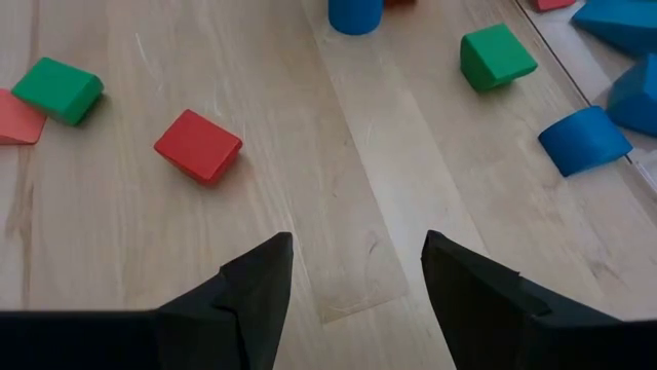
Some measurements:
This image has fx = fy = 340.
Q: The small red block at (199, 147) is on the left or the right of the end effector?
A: left
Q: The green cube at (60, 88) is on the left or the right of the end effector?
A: left
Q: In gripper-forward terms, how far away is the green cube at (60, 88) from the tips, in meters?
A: 0.105 meters
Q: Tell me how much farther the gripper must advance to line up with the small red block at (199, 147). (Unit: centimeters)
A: 7.9 centimeters
